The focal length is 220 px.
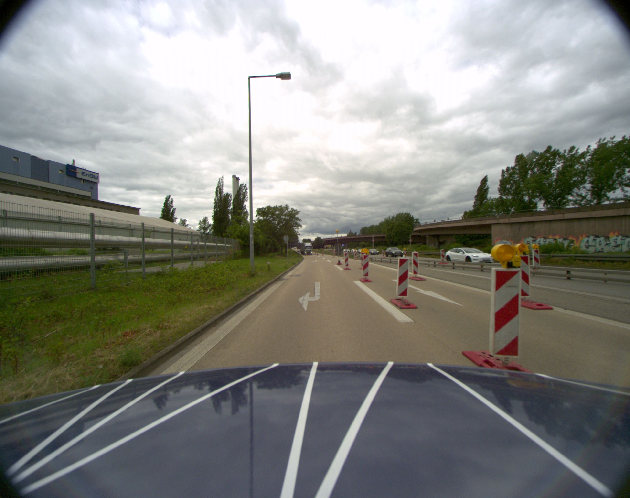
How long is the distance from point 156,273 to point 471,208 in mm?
89063

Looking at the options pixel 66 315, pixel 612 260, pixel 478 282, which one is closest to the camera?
pixel 66 315

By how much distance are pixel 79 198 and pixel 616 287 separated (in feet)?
377

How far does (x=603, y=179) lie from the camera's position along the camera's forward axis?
31767mm

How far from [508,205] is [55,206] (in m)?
84.6

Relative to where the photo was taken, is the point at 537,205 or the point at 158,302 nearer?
the point at 158,302

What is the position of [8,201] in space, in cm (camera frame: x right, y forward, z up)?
(-3310, 2414, 507)

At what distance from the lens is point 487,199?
6424 centimetres

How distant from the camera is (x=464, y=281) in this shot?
34.3 ft

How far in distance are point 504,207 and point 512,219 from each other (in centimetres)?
2477

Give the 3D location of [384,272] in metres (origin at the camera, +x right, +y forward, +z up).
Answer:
(4.60, 14.78, -1.59)

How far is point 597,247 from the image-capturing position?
22.5 metres

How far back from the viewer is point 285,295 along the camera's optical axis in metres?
8.34

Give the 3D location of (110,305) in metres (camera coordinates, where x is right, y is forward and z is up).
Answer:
(-5.69, 6.19, -1.57)

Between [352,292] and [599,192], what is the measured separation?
180 feet

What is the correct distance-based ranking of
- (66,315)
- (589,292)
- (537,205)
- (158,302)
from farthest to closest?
(537,205) → (589,292) → (158,302) → (66,315)

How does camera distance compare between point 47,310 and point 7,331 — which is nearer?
point 7,331

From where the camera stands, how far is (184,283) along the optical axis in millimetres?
8721

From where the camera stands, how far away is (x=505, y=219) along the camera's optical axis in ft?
109

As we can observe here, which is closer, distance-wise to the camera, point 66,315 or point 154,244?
point 66,315

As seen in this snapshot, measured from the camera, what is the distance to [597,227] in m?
22.6

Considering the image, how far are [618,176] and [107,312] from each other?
53.9 m

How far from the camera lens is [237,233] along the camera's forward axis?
92.7ft
